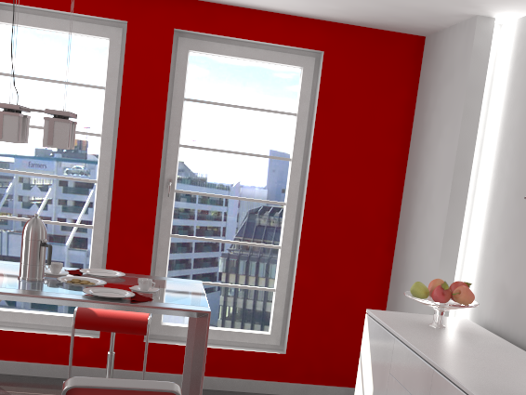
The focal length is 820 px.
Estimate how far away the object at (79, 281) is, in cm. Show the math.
Opposite edges: (58, 278), (105, 283)
Actual size ≈ 21.1 cm
Size in pixels = √((105 - 58)² + (283 - 278)²) = 47 px
Depth = focal length · actual size / size in pixels = 820 · 21.1 / 47 = 368.1 cm
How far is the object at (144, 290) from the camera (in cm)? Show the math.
Opposite edges: (129, 288), (158, 290)
Actual size ≈ 12.7 cm
Size in pixels = √((158 - 129)² + (290 - 288)²) = 29 px
Depth = focal length · actual size / size in pixels = 820 · 12.7 / 29 = 359.1 cm
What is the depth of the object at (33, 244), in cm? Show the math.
Opposite edges: (38, 215), (33, 282)
Actual size ≈ 29.2 cm
Size in pixels = √((38 - 33)² + (282 - 215)²) = 67 px
Depth = focal length · actual size / size in pixels = 820 · 29.2 / 67 = 357.4 cm
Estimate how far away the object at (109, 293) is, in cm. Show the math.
Opposite edges: (83, 290), (134, 295)
Actual size ≈ 21.4 cm
Size in pixels = √((134 - 83)² + (295 - 290)²) = 51 px
Depth = focal length · actual size / size in pixels = 820 · 21.4 / 51 = 344.1 cm
